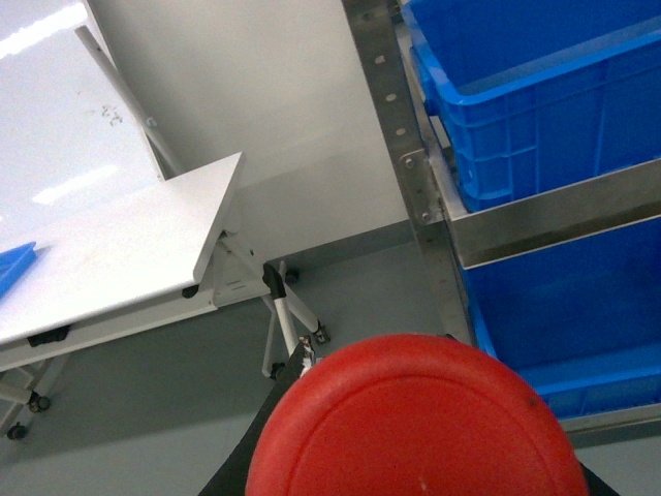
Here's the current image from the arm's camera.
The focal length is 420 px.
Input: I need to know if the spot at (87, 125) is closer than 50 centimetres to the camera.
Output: No.
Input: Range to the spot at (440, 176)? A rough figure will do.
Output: 56 centimetres.
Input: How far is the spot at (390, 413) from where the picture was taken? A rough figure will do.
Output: 7 centimetres.
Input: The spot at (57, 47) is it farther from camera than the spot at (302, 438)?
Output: Yes.
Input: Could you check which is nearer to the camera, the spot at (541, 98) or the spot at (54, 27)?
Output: The spot at (541, 98).
